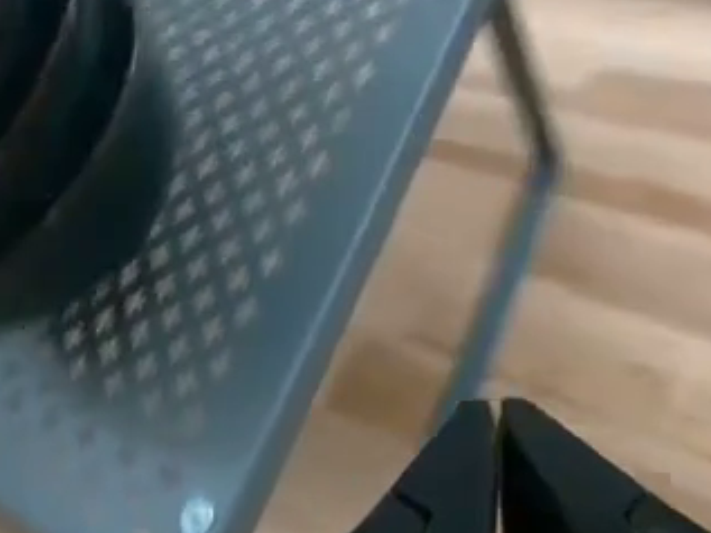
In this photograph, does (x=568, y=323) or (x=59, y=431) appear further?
(x=568, y=323)

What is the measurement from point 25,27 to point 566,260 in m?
0.23

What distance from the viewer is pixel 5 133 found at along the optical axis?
0.551 feet

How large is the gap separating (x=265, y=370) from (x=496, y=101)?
9.28 inches

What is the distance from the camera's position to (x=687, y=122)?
1.086 ft

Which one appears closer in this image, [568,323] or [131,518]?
[131,518]

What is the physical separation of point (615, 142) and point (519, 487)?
11.48 inches

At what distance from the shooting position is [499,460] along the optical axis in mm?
85

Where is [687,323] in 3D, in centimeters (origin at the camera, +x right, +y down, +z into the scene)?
(13.9, 2.4, 29.2)

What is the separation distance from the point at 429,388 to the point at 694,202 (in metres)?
0.14

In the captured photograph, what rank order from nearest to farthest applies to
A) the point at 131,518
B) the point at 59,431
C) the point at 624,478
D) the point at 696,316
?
the point at 624,478 < the point at 131,518 < the point at 59,431 < the point at 696,316

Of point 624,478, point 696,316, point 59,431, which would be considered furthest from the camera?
point 696,316

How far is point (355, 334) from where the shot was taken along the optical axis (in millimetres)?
357

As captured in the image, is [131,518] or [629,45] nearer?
[131,518]

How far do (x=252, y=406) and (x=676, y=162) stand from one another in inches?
9.11

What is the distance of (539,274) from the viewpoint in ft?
1.08

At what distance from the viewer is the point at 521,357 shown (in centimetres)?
31.6

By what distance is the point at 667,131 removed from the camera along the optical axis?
0.33 m

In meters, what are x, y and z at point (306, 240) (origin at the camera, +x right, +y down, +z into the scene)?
(-0.014, -0.007, 0.217)

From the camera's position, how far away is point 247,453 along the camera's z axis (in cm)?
19.4

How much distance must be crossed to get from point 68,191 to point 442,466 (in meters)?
0.14

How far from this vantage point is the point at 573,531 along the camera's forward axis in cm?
6.5

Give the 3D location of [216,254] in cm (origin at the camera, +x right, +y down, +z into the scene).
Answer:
(-4.2, -0.3, 22.8)
